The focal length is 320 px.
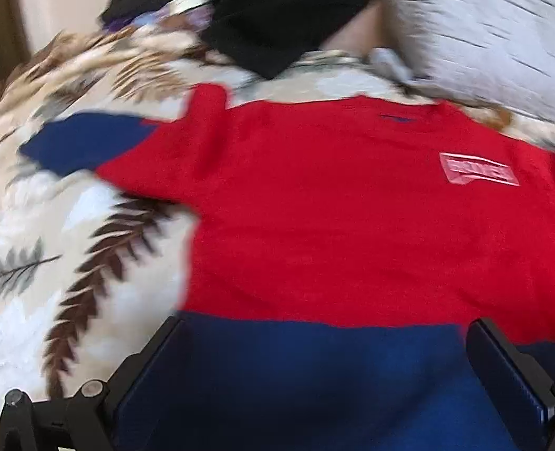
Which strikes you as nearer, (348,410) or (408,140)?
(348,410)

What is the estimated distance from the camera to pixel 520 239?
0.23 m

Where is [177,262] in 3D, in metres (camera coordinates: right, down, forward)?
(-0.072, 0.026, 0.224)

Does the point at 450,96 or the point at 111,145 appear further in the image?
the point at 450,96

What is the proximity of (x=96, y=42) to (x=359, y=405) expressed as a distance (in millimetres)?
721

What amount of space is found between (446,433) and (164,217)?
0.817ft

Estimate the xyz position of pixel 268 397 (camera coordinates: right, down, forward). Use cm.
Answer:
(-0.8, 9.4, 16.1)

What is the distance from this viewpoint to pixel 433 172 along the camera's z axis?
0.28 meters

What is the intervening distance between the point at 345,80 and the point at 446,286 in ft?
1.08

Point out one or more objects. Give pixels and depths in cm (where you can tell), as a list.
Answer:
- grey quilted pillow (512,17): 31.7 cm
- bedspread (29,243)
- shirt (355,221): 24.1 cm

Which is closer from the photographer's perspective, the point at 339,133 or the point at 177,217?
the point at 177,217

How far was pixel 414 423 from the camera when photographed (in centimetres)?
14.4

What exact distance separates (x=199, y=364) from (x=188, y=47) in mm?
448

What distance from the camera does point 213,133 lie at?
274mm

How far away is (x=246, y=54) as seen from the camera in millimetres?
433

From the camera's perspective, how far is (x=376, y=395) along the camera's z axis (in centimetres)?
15.8

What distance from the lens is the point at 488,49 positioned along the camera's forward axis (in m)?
0.33

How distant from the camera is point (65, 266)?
8.19 inches
